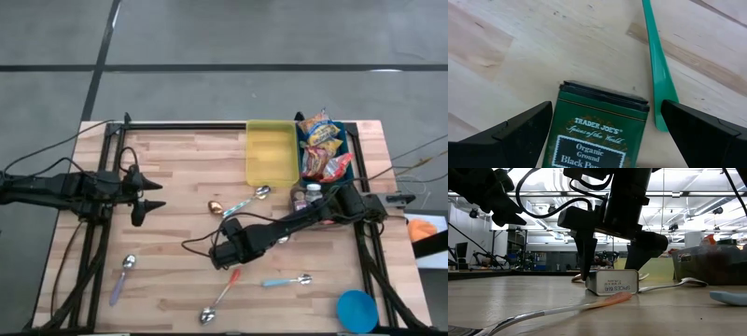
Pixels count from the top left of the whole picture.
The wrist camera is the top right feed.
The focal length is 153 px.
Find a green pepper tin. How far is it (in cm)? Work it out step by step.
Position in the image: (595, 128)
Edges: (551, 123), (640, 142)
Span in the image = √((640 − 551)² + (142 − 123)²) = 91 px
Actual span ≈ 5.6 cm
Distance from the camera = focal length × actual span / span in the image = 153 × 5.6 / 91 = 9.4 cm
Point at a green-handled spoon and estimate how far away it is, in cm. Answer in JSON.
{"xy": [658, 84], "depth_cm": 11.3}
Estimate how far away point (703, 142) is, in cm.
7.7
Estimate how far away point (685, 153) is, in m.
0.09
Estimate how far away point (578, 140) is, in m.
0.09
